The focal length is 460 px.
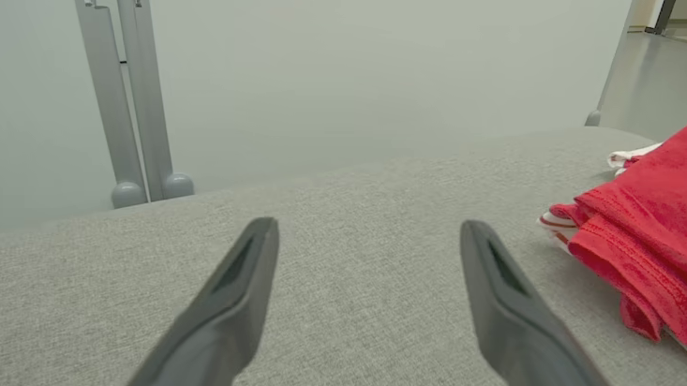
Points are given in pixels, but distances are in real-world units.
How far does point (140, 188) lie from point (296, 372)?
52.5 cm

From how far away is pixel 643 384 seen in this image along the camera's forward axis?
22.2 cm

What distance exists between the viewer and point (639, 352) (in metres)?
0.239

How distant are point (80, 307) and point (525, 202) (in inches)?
12.86

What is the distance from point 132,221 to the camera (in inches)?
13.29

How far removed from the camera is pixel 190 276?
274 millimetres

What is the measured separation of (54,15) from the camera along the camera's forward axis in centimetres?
52.7

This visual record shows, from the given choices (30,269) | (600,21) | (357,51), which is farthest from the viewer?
(600,21)

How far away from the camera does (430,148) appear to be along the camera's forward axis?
885mm

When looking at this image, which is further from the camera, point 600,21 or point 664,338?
point 600,21

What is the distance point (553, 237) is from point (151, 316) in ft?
0.904

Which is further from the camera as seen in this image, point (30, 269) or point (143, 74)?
point (143, 74)

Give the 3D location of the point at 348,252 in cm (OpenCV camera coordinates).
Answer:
(0.3, 3.9, 30.2)

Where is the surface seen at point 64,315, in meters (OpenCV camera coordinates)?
(-0.149, 0.065, 0.242)

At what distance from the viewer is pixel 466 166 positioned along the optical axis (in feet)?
1.485

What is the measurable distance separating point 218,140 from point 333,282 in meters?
0.465

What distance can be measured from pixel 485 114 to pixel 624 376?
746 mm

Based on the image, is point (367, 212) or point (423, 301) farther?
point (367, 212)

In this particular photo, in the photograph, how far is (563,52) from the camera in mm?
938

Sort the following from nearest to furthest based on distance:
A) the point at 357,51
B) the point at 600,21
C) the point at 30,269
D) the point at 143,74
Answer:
the point at 30,269, the point at 143,74, the point at 357,51, the point at 600,21

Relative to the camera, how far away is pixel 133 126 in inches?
24.50

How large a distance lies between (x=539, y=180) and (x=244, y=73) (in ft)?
1.403

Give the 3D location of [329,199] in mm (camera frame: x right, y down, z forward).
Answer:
(-11, 5, 374)
